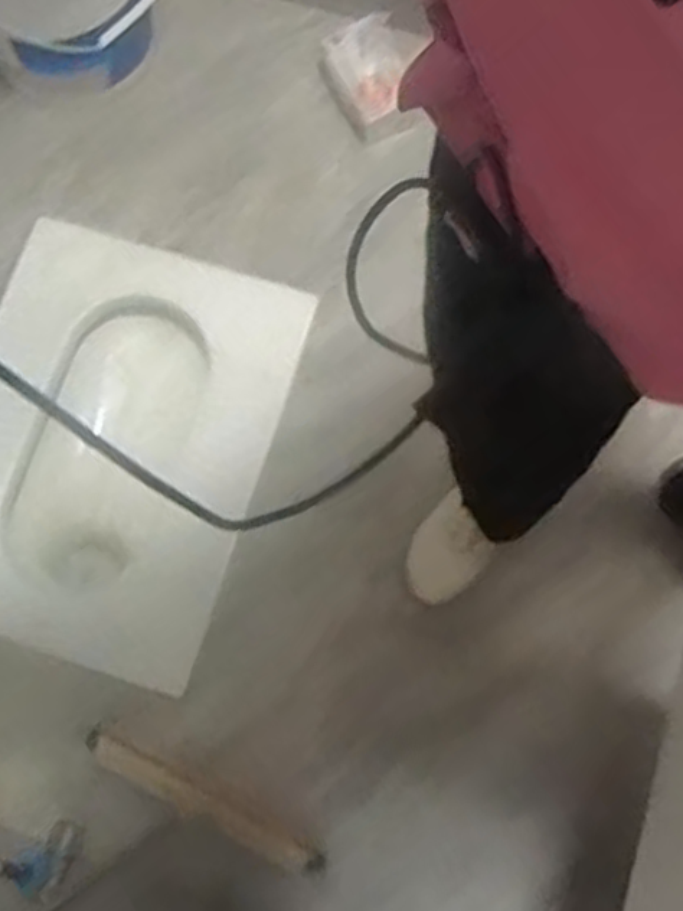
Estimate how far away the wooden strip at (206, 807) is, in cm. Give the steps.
Edges: (87, 736), (323, 866)
True size ≈ 33.5 cm
Size in pixels = √((323 - 87)² + (866 - 736)²) = 269 px
Focal length ≈ 950 px
Distance from the camera = focal length · true size / size in pixels = 950 · 33.5 / 269 = 118.3 cm
